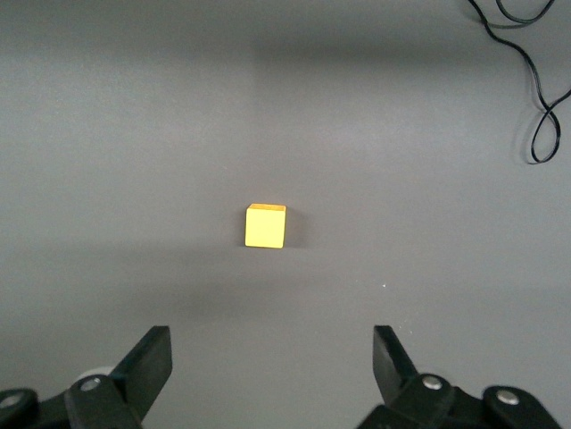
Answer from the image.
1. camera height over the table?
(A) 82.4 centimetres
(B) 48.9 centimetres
B
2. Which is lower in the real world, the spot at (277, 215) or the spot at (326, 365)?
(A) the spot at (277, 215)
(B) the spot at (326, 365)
B
